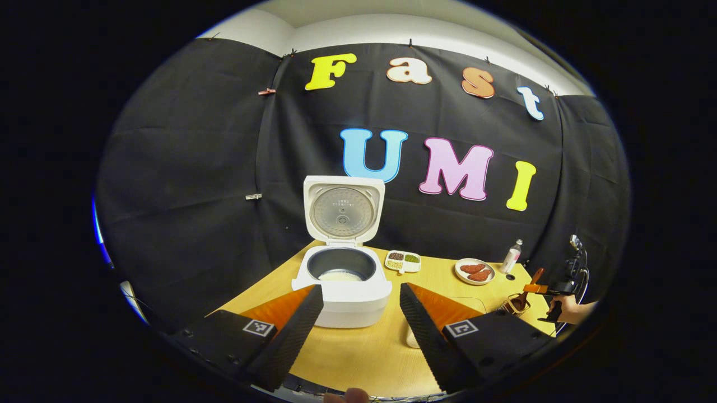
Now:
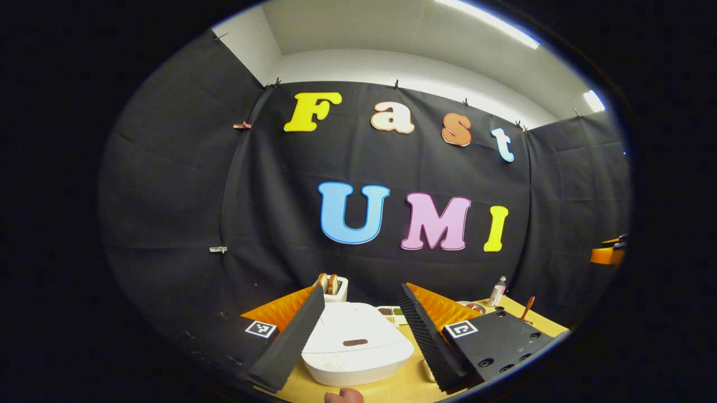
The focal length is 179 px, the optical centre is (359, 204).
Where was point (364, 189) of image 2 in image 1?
[382, 133]
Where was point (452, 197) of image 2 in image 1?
[473, 145]
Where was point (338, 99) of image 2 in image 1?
[353, 59]
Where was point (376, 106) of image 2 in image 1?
[391, 62]
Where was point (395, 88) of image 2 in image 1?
[410, 46]
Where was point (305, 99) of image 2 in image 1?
[321, 62]
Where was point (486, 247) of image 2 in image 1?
[509, 204]
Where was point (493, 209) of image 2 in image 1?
[519, 164]
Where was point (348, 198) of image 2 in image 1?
[368, 142]
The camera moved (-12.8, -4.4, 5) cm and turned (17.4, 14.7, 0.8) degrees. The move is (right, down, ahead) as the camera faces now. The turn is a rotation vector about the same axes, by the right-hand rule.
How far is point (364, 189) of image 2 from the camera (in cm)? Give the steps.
Match in image 1: (382, 133)
Lens distortion: too large to triangulate
Depth by eye ≈ 81.5 cm
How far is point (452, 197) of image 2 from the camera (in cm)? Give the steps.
Match in image 1: (473, 145)
Lens distortion: too large to triangulate
Depth by eye ≈ 79.6 cm
